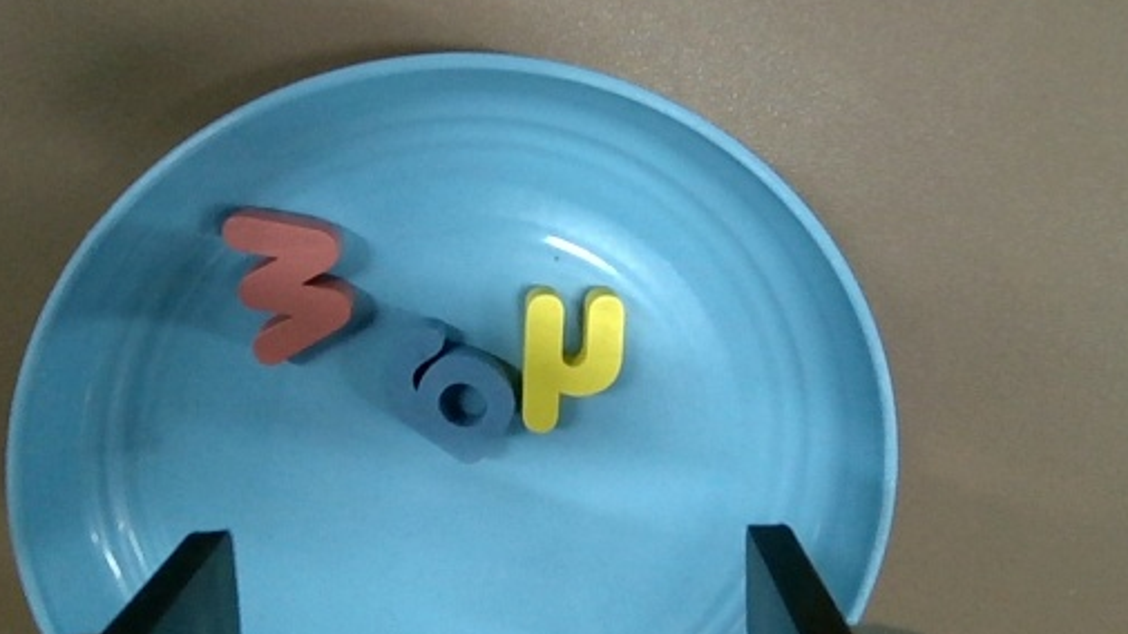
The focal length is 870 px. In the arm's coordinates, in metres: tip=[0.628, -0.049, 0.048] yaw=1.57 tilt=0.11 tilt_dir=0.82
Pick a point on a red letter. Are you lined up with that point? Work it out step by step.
Red letter: pixel (291, 286)
Going straight down, the gripper lands at: (488, 444)
Error right in the picture ≈ -0.043 m
Error up in the picture ≈ 0.041 m
Picture right, in the arm's axes = (cos(yaw), sin(yaw)) = (cos(1.57), sin(1.57)) = (0.001, 1.000)
Picture up, in the arm's axes = (-sin(yaw), cos(yaw)) = (-1.000, 0.001)
Move = error right × picture right + error up × picture up = -0.043 × (0.001, 1.000) + 0.041 × (-1.000, 0.001) = (-0.041, -0.043) m
Goal = tip + move = (0.628, -0.049) + (-0.041, -0.043) = (0.587, -0.092) m
Distance to move = √((-0.041)² + (-0.043)²) = 0.059 m
Lined up (within 0.02 m)? 0.059 ≥ 0.02, so no
